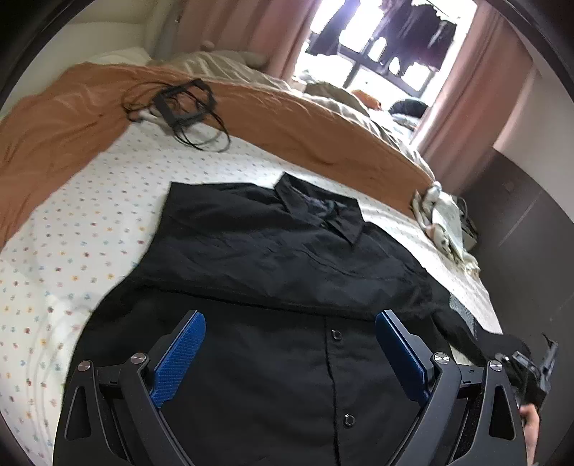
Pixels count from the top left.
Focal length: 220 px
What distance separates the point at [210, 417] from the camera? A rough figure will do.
0.13 meters
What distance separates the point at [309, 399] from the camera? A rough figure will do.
0.18 meters
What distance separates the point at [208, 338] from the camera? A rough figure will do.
0.19 meters
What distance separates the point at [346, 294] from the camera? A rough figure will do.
0.28 meters
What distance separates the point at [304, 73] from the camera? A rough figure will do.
1.24 meters
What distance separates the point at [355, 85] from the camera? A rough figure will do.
1.68 meters
